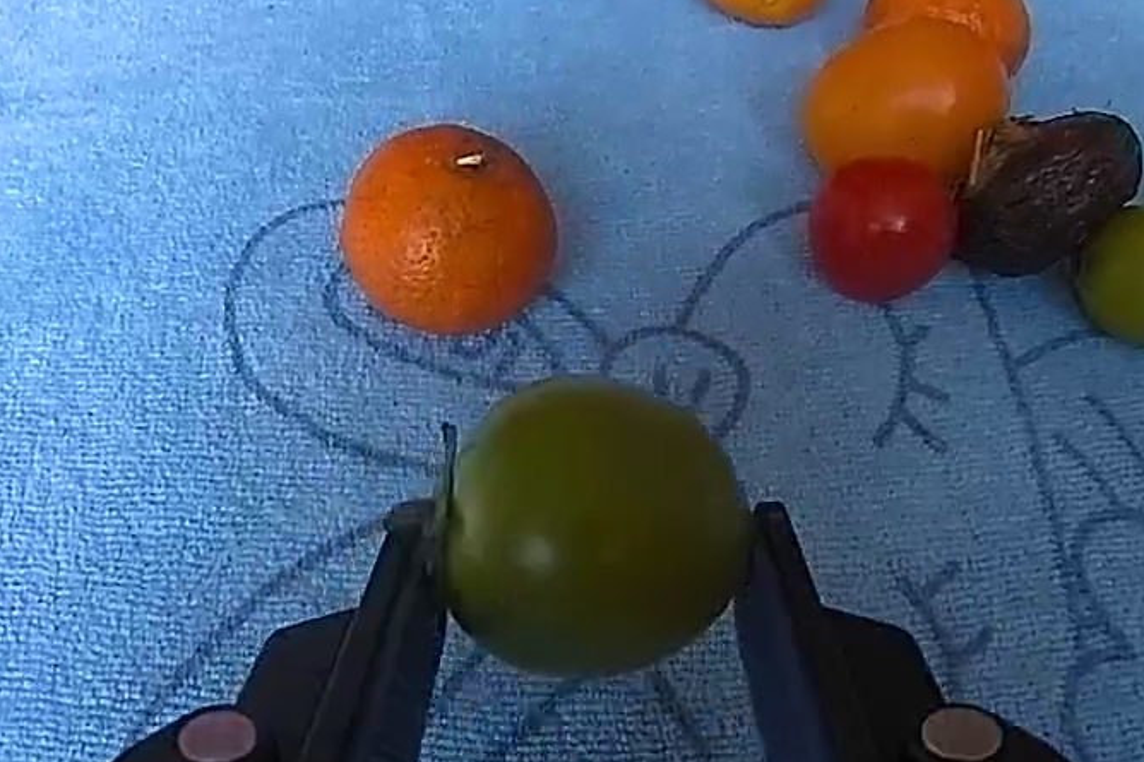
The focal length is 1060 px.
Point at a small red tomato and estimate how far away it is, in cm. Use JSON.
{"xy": [879, 230], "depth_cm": 18.8}
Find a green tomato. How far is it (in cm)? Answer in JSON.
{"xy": [596, 526], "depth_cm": 10.0}
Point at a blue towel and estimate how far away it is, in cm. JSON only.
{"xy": [53, 338], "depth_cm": 19.3}
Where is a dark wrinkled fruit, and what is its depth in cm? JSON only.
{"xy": [1055, 187], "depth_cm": 18.2}
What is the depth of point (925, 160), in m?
0.201
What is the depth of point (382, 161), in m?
0.185
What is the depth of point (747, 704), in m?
0.148
